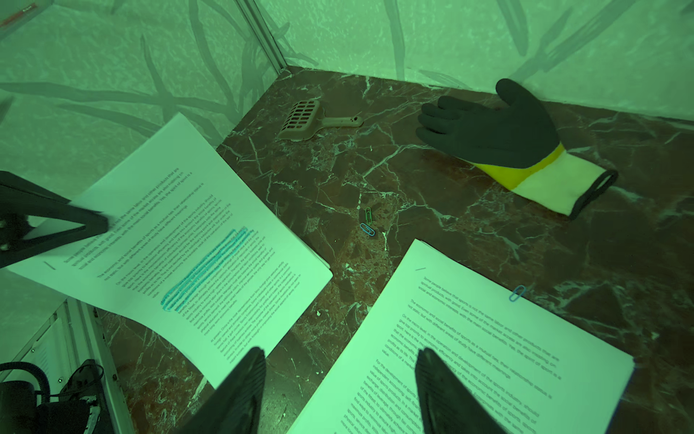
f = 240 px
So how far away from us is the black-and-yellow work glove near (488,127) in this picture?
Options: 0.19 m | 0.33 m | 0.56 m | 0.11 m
0.33 m
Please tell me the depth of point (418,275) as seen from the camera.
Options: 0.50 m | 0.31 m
0.31 m
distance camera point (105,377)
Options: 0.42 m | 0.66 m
0.42 m
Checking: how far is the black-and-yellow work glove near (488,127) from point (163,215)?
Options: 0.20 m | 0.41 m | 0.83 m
0.41 m
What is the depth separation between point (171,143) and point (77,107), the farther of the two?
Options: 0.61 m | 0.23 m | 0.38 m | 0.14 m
0.23 m
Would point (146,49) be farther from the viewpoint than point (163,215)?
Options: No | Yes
Yes
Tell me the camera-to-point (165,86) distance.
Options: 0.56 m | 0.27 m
0.56 m
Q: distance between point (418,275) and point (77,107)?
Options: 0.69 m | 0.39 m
0.69 m
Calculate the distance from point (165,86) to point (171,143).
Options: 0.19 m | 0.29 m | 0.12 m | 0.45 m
0.45 m
